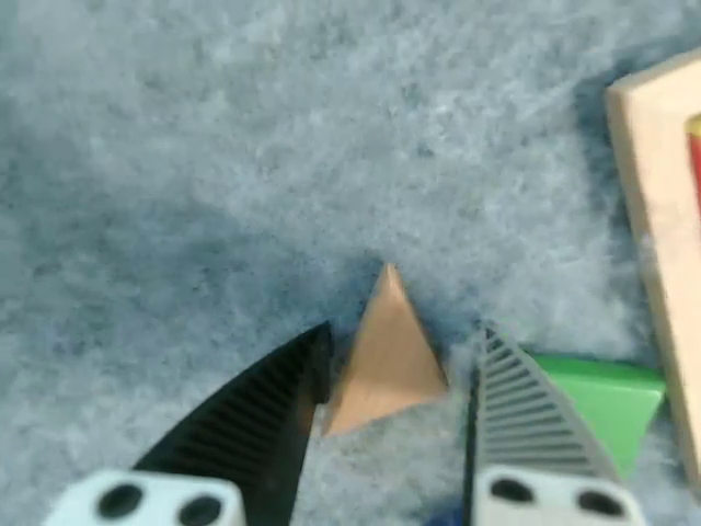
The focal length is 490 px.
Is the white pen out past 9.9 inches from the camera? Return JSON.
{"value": null}
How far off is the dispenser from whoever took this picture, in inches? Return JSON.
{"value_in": null}
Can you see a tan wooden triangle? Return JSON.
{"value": true}
